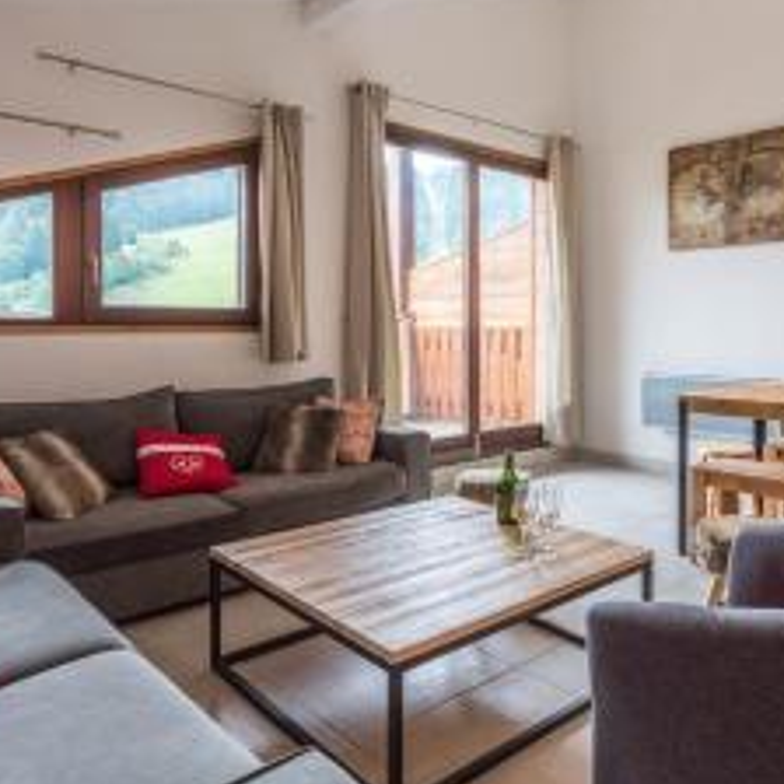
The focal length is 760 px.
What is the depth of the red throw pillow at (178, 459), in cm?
306.6
